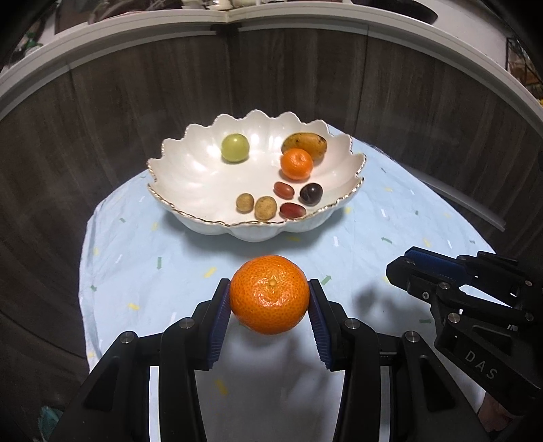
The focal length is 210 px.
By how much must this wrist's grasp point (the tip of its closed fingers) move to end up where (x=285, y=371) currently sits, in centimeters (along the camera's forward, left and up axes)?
(1.2, -1.3, -7.9)

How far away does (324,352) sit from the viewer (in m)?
0.073

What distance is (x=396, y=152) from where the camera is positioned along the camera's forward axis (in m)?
0.432

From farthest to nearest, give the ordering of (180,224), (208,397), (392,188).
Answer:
(392,188) → (180,224) → (208,397)

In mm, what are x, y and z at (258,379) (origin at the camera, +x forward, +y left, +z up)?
(137, 8, -119)

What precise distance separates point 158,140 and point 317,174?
36.4 centimetres

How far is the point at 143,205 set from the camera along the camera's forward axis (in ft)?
0.890

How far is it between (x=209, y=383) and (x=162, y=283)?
11.1 cm

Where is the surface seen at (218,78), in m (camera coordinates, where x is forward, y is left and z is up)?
(0.464, 0.143, 0.431)

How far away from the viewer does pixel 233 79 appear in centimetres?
49.7

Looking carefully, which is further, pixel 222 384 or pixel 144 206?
pixel 144 206

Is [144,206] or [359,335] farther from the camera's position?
[144,206]

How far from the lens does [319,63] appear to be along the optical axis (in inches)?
14.43

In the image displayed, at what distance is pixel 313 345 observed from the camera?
15.6 centimetres

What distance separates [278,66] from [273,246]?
0.480 m

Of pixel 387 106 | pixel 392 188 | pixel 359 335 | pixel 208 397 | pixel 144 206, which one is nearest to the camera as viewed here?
pixel 359 335

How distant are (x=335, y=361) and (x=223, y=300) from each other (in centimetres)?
5.9

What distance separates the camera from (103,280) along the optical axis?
0.184m

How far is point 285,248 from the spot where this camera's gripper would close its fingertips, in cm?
9.8

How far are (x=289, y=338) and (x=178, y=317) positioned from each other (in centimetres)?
10.3

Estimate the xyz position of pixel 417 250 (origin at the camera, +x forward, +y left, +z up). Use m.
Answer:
(0.126, -0.110, -0.014)

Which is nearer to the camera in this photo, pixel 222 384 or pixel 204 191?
pixel 222 384

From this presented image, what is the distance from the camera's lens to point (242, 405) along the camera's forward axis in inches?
4.77

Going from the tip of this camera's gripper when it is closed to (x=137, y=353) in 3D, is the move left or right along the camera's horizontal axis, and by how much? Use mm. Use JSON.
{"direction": "left", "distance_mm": 50}

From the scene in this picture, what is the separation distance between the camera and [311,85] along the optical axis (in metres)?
0.421

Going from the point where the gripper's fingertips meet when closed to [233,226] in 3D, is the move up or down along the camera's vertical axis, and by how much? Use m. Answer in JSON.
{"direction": "up", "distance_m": 0.038}

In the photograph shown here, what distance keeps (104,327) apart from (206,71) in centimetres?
58.3
